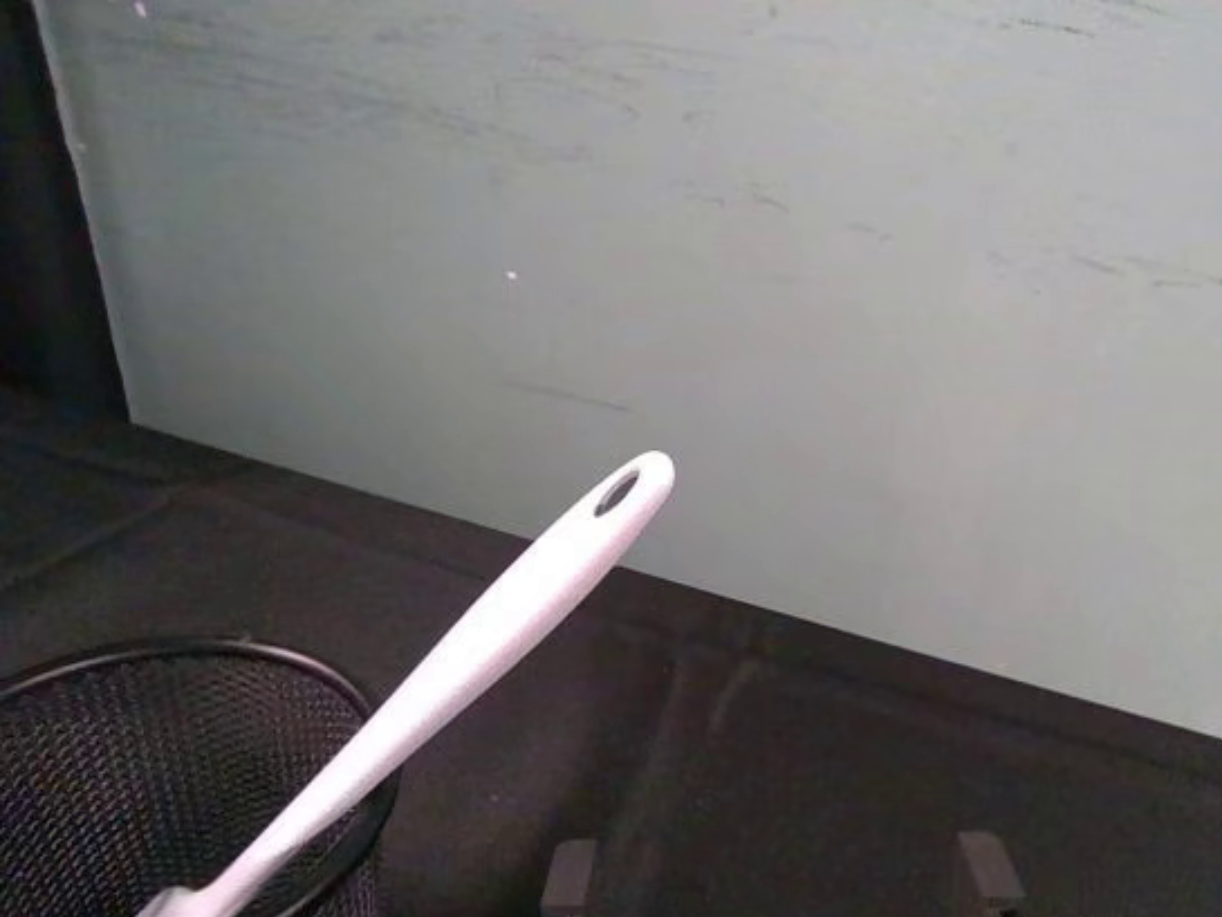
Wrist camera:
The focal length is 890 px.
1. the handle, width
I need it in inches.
0.5 in
